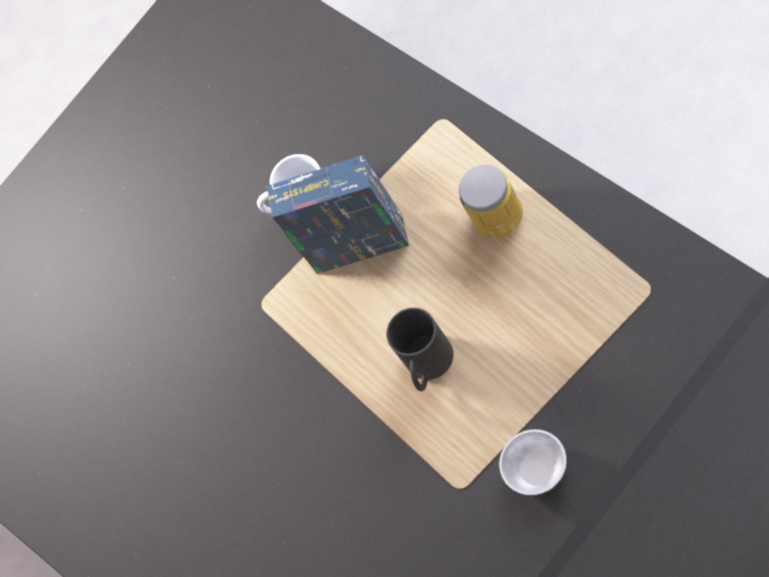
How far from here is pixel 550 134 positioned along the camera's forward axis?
4089 mm

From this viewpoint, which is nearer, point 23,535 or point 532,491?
point 532,491

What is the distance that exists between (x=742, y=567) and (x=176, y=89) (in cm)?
124.9

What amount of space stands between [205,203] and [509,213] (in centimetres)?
54.7

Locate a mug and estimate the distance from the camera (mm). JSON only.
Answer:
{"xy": [420, 345], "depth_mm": 3274}

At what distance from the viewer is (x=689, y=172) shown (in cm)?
397.3

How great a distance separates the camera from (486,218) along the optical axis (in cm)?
324.0

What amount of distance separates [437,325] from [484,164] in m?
0.266

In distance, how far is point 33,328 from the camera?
3493 millimetres

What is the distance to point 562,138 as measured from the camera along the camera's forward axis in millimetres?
4078

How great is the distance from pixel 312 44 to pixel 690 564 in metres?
1.127

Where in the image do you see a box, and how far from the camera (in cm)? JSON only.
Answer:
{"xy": [338, 215], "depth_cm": 321.4}

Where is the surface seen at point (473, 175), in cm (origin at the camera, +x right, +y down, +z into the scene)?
(13.7, -17.6, 324.1)

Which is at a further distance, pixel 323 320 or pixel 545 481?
pixel 323 320

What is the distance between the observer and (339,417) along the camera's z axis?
327.2cm

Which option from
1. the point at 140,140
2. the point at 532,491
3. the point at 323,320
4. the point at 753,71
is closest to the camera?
the point at 532,491

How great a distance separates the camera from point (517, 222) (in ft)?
10.817

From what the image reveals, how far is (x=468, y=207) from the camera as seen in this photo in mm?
3240

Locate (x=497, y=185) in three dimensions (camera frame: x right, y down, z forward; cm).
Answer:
(17.4, -15.8, 322.2)
